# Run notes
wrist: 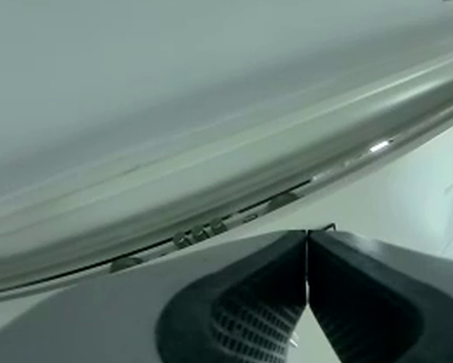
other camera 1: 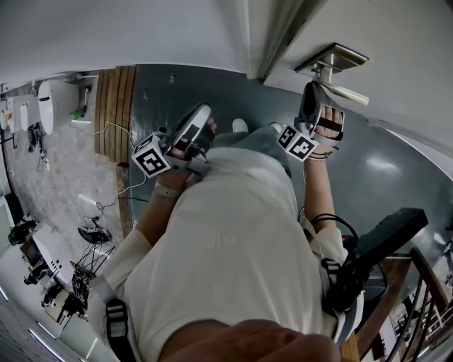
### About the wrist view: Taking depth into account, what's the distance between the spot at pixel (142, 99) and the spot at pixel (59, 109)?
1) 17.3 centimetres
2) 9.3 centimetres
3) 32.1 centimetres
2

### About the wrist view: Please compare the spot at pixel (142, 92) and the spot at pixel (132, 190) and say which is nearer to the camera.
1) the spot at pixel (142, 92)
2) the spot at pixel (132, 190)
1

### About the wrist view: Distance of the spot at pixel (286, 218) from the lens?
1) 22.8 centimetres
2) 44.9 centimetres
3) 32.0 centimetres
3

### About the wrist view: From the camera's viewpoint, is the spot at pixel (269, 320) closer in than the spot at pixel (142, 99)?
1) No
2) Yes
2

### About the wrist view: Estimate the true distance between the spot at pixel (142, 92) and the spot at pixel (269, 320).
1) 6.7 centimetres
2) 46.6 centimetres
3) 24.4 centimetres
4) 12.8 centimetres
3

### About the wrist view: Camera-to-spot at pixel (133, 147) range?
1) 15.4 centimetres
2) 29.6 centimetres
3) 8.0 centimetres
2

